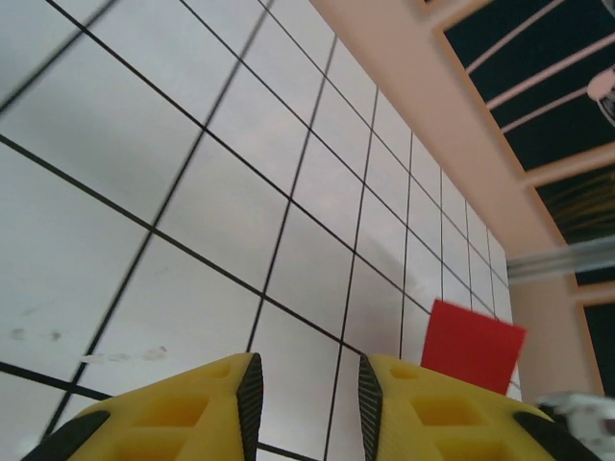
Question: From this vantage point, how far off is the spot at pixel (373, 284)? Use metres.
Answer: Roughly 0.417 metres from the viewpoint.

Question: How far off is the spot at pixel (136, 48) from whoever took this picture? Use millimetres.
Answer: It's 277 millimetres away.

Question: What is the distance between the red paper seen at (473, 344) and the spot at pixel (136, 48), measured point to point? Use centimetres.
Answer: Approximately 36.4 centimetres.

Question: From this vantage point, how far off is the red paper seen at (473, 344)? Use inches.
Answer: Looks like 13.2 inches.

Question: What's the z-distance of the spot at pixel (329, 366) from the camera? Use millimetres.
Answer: It's roughly 331 millimetres from the lens.

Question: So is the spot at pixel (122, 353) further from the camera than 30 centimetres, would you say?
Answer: no

